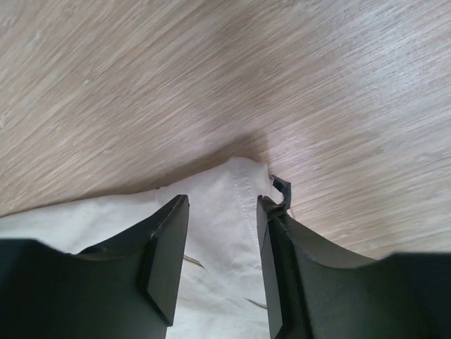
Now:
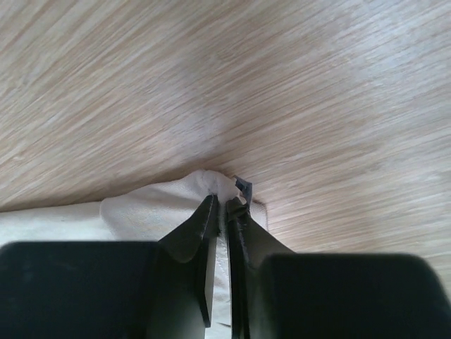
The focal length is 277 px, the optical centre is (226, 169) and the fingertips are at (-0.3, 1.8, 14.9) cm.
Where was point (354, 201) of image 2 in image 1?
[365, 181]
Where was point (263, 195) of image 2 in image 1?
[292, 178]
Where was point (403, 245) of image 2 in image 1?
[409, 222]
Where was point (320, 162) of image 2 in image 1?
[337, 147]
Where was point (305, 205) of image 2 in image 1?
[326, 186]
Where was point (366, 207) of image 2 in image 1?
[375, 186]
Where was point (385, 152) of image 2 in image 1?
[385, 138]
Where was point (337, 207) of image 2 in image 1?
[352, 187]
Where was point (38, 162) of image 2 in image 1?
[122, 153]
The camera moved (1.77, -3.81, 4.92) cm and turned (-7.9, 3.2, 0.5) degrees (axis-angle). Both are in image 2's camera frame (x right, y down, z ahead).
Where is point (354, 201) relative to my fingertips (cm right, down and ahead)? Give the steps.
Match in image 1: (365, 181)
Lens distortion: small
Corrected for the turn = (365, 181) rotated by (7.9, -3.2, -0.5) degrees = (347, 142)
Shift in y = 142 - 201 = -59 px
Pixels from centre = 142 - 169 = -27 px
Depth = (focal length * move down - pixels from centre * move ahead) / shift = (277 * (-3.81) - (-27) * 4.92) / (-59) = (-1055.37 - (-132.84)) / (-59) = -922.53 / (-59) = 15.6 cm
Right of the camera = (x - centre x) * depth / focal length = (354 - 226) * 15.6 / 277 = 7.2 cm
Down from the camera = (y - centre y) * depth / focal length = (201 - 169) * 15.6 / 277 = 1.8 cm
Offset = (right, down, depth) - fingertips = (7.2, 1.8, 15.6) - (-0.3, 1.8, 14.9) = (7.5, 0.0, 0.7) cm
Would closing now pinch that exact spot? no
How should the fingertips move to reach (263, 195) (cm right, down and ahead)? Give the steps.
Match in image 1: (292, 178)
Lens distortion: small
Corrected for the turn = (292, 178) rotated by (7.9, -3.2, -0.5) degrees = (276, 139)
Shift in y = 139 - 195 = -56 px
Pixels from centre = 139 - 169 = -30 px
Depth = (focal length * move down - pixels from centre * move ahead) / shift = (277 * (-3.81) - (-30) * 4.92) / (-56) = (-1055.37 - (-147.6)) / (-56) = -907.77 / (-56) = 16.2 cm
Right of the camera = (x - centre x) * depth / focal length = (263 - 226) * 16.2 / 277 = 2.2 cm
Down from the camera = (y - centre y) * depth / focal length = (195 - 169) * 16.2 / 277 = 1.5 cm
Offset = (right, down, depth) - fingertips = (2.2, 1.5, 16.2) - (-0.3, 1.8, 14.9) = (2.5, -0.3, 1.3) cm
Would closing now pinch that exact spot? maybe
